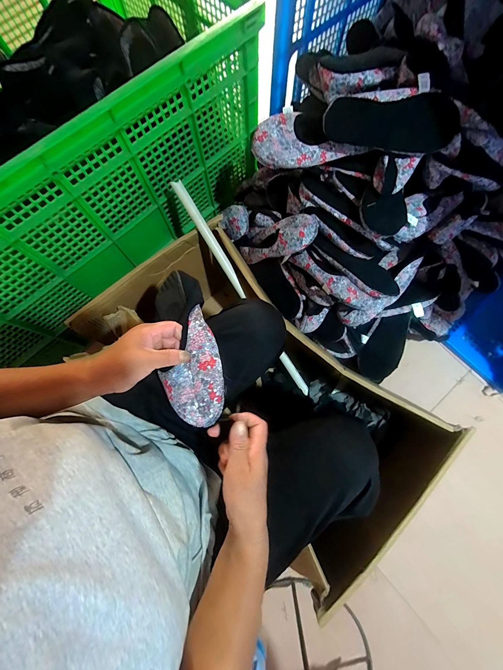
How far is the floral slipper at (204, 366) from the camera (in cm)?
39.3
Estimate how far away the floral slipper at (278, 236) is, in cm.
65.7
